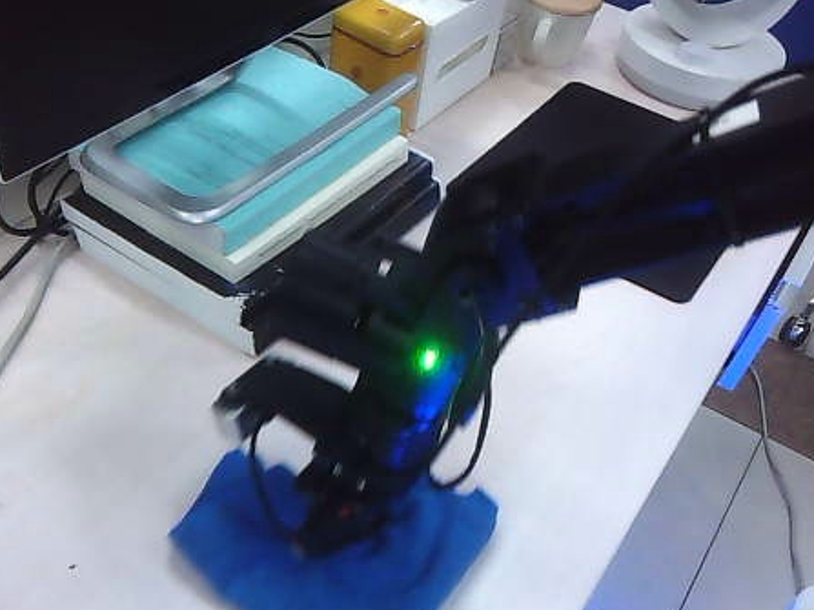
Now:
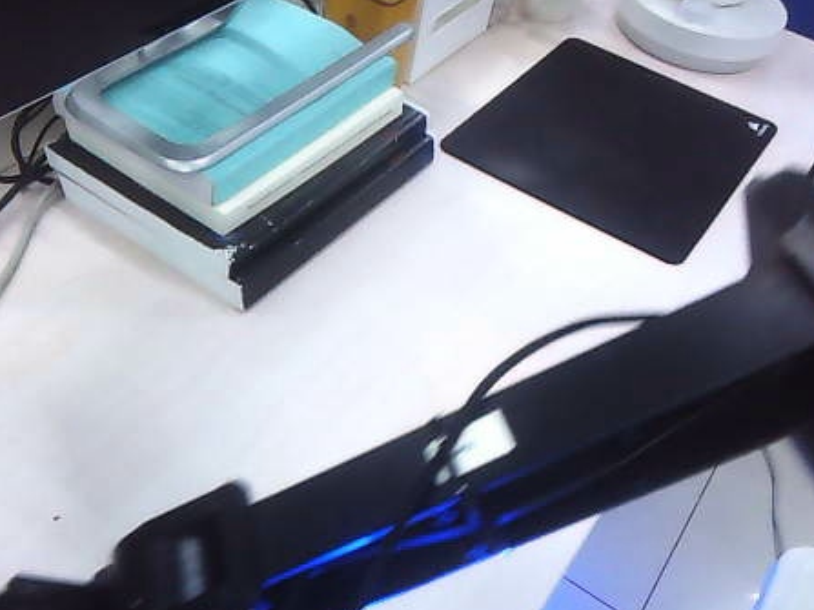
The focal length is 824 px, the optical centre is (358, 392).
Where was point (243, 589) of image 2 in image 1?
moved
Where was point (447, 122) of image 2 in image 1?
[452, 168]
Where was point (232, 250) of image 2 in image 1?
[243, 297]
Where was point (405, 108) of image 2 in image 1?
[410, 155]
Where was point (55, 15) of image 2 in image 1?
[71, 77]
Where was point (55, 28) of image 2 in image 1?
[71, 89]
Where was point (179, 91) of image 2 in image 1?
[191, 145]
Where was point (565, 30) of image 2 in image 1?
[566, 74]
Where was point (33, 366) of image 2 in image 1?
[49, 415]
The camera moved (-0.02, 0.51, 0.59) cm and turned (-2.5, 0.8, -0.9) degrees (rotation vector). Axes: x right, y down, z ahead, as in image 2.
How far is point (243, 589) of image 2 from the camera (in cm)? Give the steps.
Same point in image 1: it moved, so can't triangulate
Depth ≈ 26.6 cm
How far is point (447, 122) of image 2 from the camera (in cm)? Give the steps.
Same point in image 1: (452, 168)
Lens distortion: small
With the camera's turn undone = (452, 168) rotated by (2.5, -0.8, 0.9) degrees = (445, 131)
Shift in y = 131 - 122 = 9 px, too small to triangulate
Depth ≈ 88.7 cm
